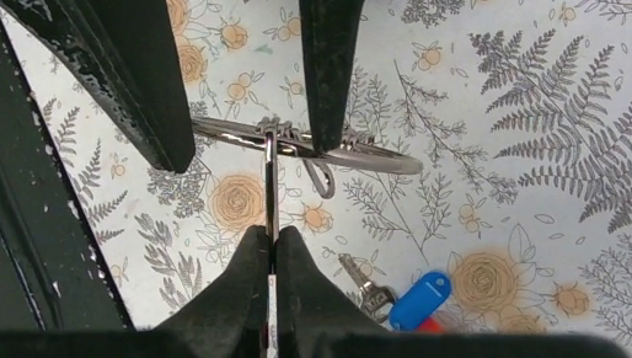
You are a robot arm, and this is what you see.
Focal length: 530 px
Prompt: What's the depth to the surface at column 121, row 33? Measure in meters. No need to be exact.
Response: 0.09 meters

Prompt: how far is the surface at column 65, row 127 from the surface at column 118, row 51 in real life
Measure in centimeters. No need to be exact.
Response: 32 centimeters

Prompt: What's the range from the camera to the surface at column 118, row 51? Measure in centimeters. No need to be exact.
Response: 9 centimeters

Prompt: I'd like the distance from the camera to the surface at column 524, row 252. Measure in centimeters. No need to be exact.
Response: 36 centimeters

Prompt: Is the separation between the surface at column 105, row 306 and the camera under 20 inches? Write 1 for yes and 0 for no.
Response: 1

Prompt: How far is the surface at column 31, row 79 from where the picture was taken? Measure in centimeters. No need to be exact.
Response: 38 centimeters

